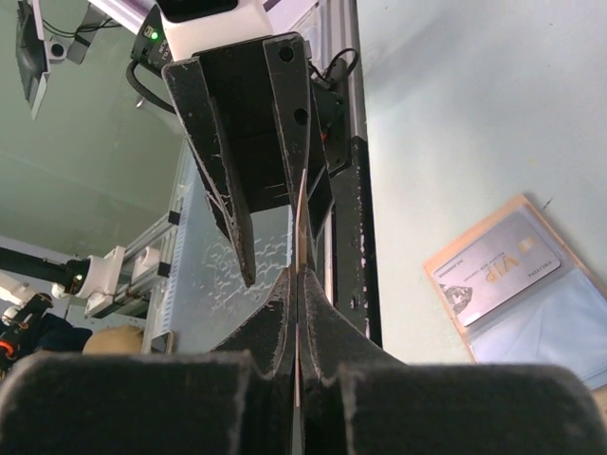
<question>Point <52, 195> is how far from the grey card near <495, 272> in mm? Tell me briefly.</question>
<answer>distance from the grey card near <495, 272> to point <52, 195> is roughly 1807 mm</answer>
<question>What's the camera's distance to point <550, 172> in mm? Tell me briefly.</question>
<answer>The camera sees point <550, 172> at a depth of 323 mm.</answer>
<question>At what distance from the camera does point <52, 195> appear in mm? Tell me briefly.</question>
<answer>The range from the camera to point <52, 195> is 1672 mm.</answer>
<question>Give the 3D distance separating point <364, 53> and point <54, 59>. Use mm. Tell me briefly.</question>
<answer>The actual distance between point <364, 53> and point <54, 59> is close to 613 mm.</answer>
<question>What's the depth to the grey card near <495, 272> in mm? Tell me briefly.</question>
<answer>The distance between the lens and the grey card near <495, 272> is 320 mm.</answer>
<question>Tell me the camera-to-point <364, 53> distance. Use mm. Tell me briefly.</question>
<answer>Relative to the camera, point <364, 53> sits at a depth of 580 mm.</answer>
